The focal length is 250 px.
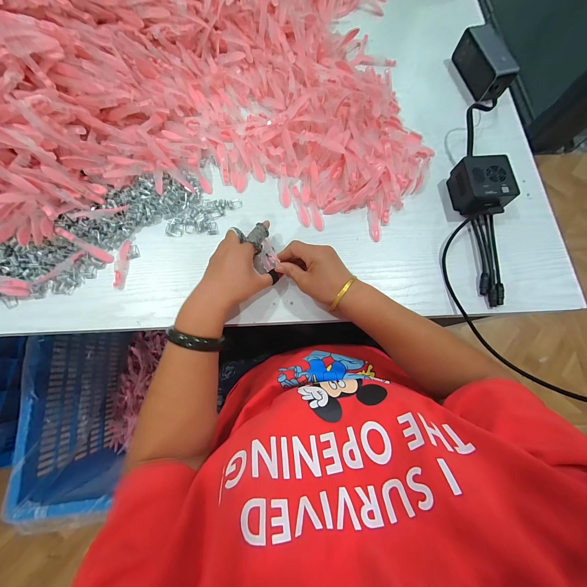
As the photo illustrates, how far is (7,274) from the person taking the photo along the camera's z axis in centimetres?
37.4

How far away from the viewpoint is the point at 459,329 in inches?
44.49

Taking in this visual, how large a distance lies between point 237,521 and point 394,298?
1.049ft

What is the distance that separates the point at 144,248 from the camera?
408mm

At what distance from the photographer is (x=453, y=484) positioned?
180 mm

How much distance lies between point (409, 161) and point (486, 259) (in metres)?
0.20

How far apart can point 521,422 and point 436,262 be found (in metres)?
0.25

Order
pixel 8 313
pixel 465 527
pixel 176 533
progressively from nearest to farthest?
pixel 465 527 → pixel 176 533 → pixel 8 313

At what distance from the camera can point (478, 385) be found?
10.81 inches

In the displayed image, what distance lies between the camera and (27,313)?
14.92 inches

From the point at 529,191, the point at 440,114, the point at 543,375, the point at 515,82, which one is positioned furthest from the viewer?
the point at 515,82

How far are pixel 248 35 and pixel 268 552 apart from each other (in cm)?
75.6

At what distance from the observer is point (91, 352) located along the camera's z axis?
853mm

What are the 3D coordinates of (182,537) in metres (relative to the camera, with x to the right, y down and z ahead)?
(-0.084, 0.184, 0.191)

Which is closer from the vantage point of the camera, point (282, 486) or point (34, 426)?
point (282, 486)

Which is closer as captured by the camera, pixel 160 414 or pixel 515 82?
pixel 160 414

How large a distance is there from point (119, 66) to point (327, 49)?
374mm

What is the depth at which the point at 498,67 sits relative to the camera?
436 mm

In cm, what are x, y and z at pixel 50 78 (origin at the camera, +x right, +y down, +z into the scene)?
(-35.5, -31.5, 36.9)

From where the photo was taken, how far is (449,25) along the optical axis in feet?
1.78

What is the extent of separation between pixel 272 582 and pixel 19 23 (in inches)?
27.15

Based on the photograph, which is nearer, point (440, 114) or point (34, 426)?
point (440, 114)

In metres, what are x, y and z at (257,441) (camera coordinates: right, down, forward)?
(-0.034, 0.140, 0.238)
